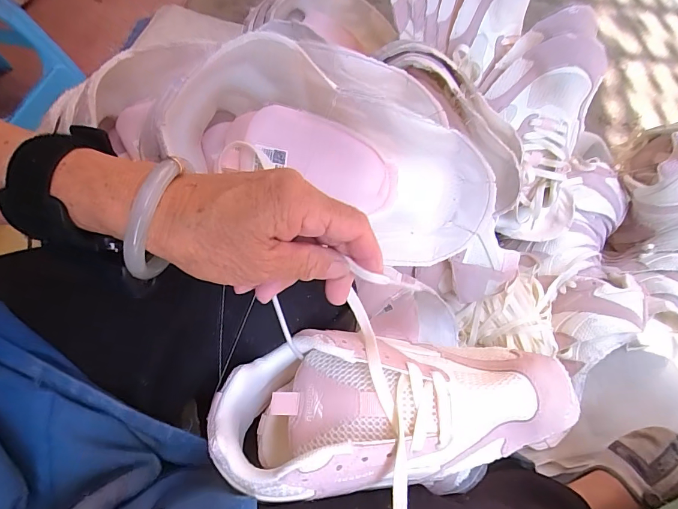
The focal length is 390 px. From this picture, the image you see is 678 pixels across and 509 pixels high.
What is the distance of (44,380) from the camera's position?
0.259 metres

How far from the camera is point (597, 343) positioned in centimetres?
50.8

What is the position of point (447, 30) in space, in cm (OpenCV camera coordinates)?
(13.5, -28.0, 48.9)

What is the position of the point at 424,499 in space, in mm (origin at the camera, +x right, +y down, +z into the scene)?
(60, 171, 275)

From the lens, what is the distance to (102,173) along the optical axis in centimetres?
18.7

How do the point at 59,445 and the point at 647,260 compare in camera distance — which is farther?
the point at 647,260

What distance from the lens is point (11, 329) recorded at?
0.879 ft

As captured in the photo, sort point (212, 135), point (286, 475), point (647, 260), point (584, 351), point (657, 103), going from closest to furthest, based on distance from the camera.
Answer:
point (286, 475), point (212, 135), point (584, 351), point (647, 260), point (657, 103)

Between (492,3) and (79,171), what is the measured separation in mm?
495

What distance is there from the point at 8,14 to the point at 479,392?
923mm

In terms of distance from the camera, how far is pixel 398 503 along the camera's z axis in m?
0.231

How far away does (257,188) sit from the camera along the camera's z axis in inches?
7.57

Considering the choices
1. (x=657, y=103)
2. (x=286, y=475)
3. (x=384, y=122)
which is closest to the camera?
(x=286, y=475)

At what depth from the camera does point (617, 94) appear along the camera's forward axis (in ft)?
3.046

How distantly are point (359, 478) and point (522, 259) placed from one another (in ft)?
1.515

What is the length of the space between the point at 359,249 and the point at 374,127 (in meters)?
0.115

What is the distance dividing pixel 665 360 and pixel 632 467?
28.3 cm

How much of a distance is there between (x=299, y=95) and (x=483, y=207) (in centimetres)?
16.6

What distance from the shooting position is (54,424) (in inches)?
9.97

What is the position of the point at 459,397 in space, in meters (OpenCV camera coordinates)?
(0.080, 0.095, 0.260)

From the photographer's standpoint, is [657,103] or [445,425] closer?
[445,425]

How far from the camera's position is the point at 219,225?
185mm

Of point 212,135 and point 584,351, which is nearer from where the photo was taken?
point 212,135
